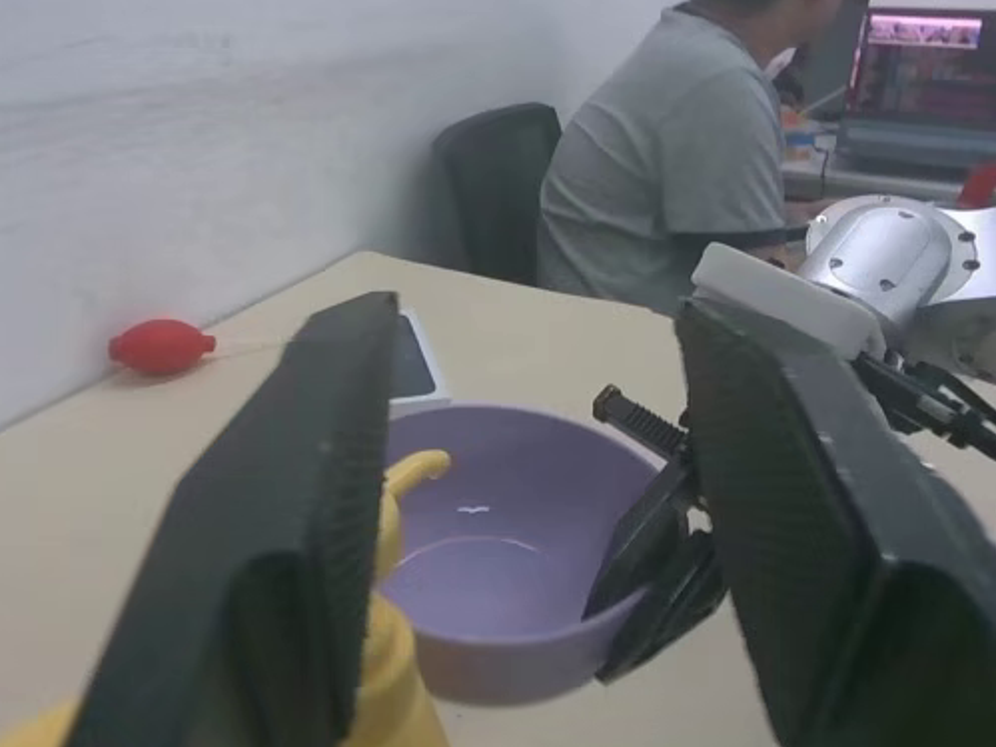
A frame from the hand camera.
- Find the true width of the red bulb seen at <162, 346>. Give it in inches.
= 2
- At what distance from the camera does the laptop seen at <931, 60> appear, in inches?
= 56
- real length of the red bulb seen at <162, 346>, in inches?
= 3
